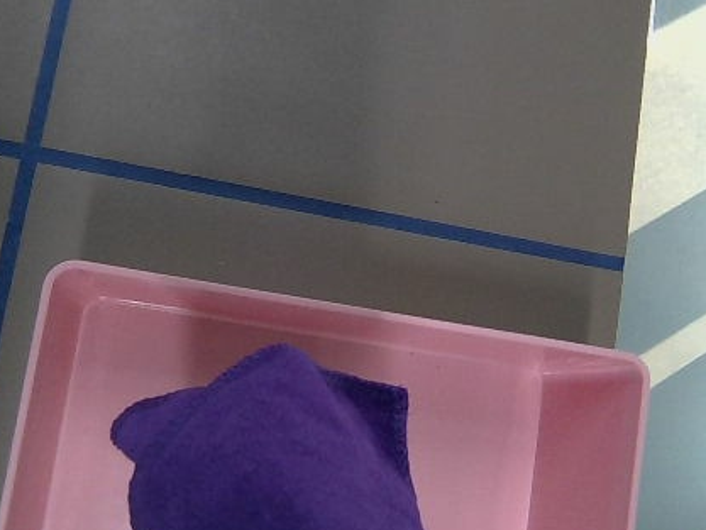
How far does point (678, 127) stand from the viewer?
4.953ft

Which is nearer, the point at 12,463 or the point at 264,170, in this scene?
the point at 12,463

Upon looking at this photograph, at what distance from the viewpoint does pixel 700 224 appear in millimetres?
1502

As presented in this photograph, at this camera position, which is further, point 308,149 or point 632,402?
point 308,149

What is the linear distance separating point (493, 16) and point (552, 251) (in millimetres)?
170

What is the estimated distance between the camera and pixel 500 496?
517 millimetres

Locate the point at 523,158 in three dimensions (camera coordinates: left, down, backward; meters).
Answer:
(-0.118, -0.074, -0.553)

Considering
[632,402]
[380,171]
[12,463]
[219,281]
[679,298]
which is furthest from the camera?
[679,298]

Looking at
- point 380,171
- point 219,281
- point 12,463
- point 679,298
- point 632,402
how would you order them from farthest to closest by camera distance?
point 679,298 → point 380,171 → point 219,281 → point 632,402 → point 12,463

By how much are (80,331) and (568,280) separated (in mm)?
326

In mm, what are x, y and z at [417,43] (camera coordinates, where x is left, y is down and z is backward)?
(-44, -152, -544)

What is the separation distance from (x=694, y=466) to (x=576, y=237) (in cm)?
106.5

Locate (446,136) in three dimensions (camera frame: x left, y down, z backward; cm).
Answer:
(-6.3, -8.8, -54.2)

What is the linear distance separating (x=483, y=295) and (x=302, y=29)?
0.708 feet

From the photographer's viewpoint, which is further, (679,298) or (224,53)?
(679,298)

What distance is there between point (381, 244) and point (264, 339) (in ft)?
0.330

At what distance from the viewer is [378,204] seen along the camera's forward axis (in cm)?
52.5

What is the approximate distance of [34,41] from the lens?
48.3 centimetres

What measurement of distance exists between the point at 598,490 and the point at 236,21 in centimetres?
36.9

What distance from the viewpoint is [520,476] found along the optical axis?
0.523 metres

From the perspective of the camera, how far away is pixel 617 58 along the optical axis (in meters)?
0.579

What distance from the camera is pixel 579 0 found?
1.895 ft

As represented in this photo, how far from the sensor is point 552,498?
50.2 cm
